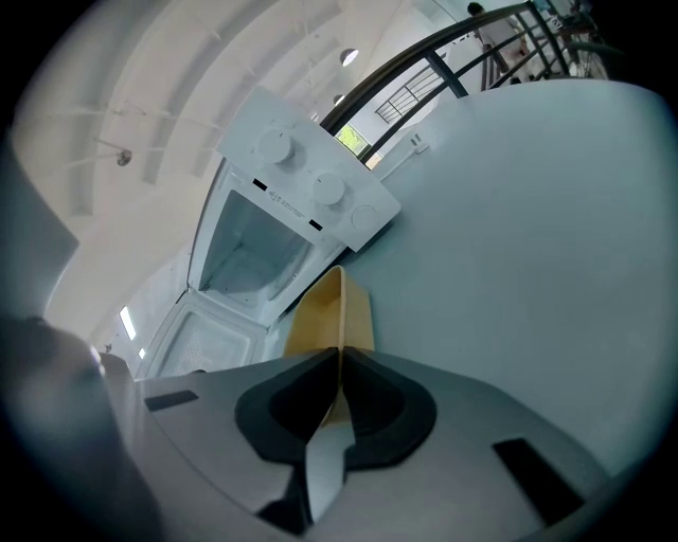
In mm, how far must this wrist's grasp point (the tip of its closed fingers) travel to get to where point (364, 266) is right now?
143

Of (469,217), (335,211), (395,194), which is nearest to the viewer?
(469,217)

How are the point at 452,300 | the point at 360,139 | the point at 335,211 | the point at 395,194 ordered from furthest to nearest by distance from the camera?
the point at 360,139 > the point at 395,194 > the point at 335,211 > the point at 452,300

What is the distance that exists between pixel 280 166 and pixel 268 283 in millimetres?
420

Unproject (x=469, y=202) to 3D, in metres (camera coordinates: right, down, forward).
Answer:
(0.136, -0.072, 0.137)

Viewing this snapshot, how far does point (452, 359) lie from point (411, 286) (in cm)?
7.6

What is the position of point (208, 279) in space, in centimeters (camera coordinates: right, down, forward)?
(-34.7, 2.5, 34.7)

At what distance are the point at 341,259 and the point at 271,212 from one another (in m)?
0.15

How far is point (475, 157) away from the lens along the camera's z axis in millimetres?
156

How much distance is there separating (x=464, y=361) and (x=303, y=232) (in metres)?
0.25

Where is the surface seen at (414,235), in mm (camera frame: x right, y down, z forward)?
(88, -42, 183)

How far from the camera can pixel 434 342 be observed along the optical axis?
0.10m

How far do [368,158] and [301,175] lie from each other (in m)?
0.60

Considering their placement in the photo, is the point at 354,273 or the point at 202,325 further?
the point at 202,325

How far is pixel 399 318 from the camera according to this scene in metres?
0.14

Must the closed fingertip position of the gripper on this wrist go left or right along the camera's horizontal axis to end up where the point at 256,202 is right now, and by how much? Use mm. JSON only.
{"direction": "left", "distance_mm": 121}

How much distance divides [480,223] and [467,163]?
4.93 inches

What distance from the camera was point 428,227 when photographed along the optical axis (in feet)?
0.56

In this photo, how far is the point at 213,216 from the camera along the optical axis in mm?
219

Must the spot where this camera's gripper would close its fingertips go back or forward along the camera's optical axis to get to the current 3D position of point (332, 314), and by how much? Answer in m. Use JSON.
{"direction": "forward", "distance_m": 0.108}

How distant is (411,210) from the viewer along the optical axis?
0.703 ft

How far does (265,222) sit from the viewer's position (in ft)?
1.59

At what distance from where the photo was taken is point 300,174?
171 mm

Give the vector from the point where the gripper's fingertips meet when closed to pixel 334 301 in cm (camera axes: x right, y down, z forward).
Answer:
(-0.4, -0.9, 11.7)

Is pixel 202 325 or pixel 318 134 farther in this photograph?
pixel 202 325

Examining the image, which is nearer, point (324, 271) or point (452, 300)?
point (452, 300)

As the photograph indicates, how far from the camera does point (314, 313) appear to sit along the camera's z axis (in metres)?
0.23
